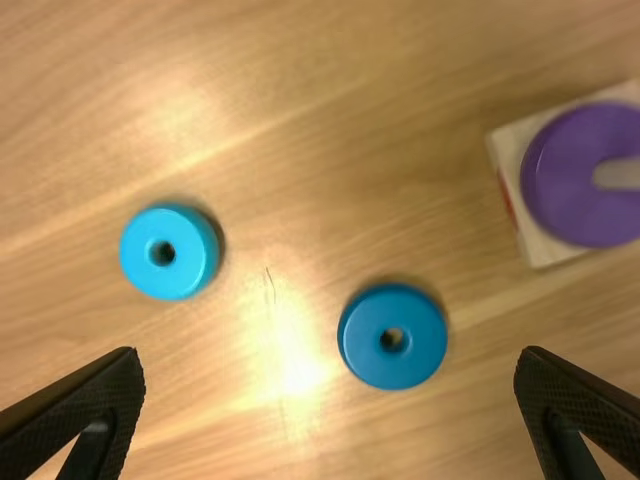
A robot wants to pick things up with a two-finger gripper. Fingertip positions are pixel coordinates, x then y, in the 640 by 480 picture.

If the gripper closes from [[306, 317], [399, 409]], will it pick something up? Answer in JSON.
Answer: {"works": false, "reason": "slips"}

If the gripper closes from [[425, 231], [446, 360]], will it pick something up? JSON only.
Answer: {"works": false, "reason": "slips"}

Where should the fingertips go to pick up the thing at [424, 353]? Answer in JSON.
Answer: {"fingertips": [[323, 350], [458, 315]]}

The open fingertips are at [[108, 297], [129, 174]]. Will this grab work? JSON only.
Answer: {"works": false, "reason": "slips"}

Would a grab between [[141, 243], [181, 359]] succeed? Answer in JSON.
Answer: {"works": false, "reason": "finger_hits_object"}

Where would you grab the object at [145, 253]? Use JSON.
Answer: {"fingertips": [[156, 191], [194, 310]]}

